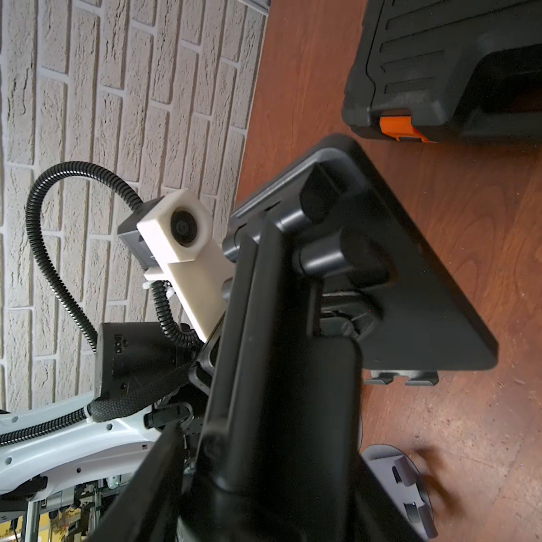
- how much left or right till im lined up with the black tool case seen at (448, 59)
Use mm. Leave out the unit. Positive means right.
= 136
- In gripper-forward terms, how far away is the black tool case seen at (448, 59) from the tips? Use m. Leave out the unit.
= 0.193
